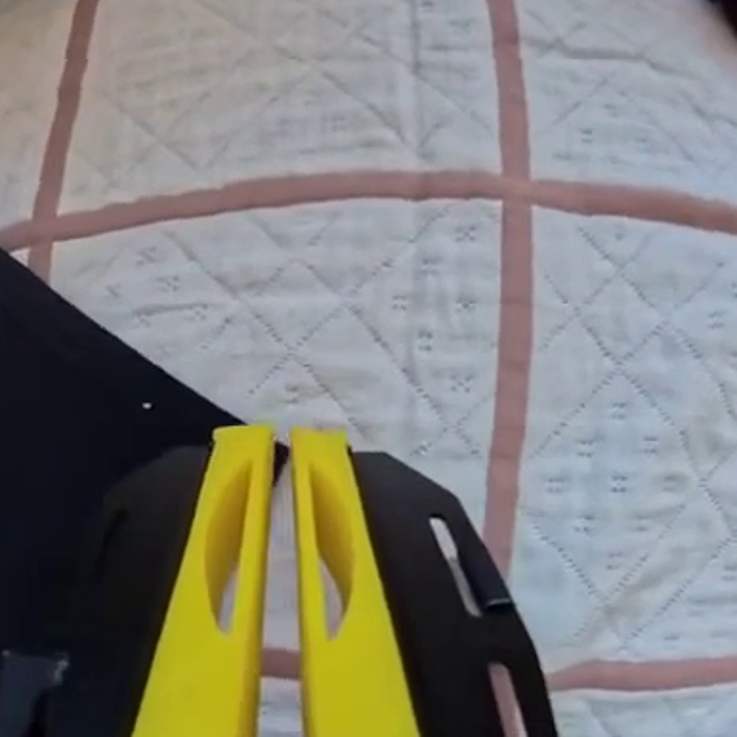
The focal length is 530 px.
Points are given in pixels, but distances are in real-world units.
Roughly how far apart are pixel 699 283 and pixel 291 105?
0.534ft

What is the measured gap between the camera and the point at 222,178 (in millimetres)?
193

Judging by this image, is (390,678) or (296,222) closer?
(390,678)

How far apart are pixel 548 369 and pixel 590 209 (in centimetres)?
6.2

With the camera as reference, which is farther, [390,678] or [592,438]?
[592,438]

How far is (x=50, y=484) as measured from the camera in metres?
0.176

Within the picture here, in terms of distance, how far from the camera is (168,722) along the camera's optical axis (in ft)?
0.175

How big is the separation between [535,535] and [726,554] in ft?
0.259

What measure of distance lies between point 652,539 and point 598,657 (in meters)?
0.046

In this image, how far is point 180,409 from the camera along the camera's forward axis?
7.06 inches

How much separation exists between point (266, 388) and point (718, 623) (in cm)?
19.1

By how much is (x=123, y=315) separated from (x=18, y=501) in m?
0.084

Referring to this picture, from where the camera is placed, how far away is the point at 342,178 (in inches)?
7.51

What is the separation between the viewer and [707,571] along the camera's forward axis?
168 millimetres

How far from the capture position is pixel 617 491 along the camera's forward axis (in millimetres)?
173

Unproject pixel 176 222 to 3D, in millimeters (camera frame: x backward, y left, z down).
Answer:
(-191, 69, -57)

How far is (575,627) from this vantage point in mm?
166

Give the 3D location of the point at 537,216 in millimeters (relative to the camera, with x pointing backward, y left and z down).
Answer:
(-187, -60, -55)

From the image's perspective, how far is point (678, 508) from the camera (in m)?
0.172

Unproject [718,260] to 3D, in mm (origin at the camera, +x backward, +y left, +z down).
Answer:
(-184, -133, -47)

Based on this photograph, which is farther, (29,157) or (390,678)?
(29,157)
